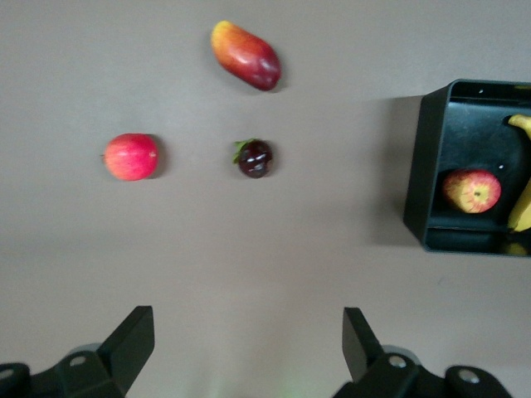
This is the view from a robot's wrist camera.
lateral gap from the fingertips to the plain pinkish-red round fruit at pixel 130,156 = Left 199 mm
the tray at pixel 419,173 forward separation from the gripper tips along the gripper's pointing direction = 351 mm
the small dark purple fruit at pixel 254,157 fingertip range = 356 mm
wrist cam up-down from the gripper axis to the oval red-yellow mango at pixel 246,55 = Up 247 mm
